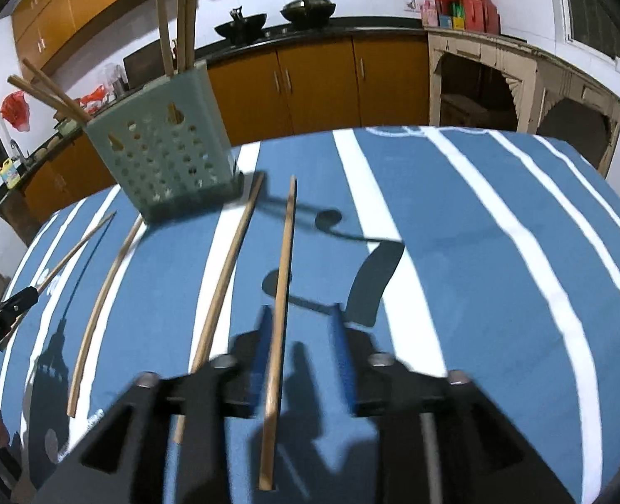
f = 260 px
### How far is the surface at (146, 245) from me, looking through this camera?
About 23.8 cm.

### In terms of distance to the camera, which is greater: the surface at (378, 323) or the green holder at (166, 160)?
The green holder at (166, 160).

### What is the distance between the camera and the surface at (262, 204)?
About 24.9 cm.

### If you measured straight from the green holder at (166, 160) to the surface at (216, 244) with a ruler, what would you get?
About 9.9 cm.

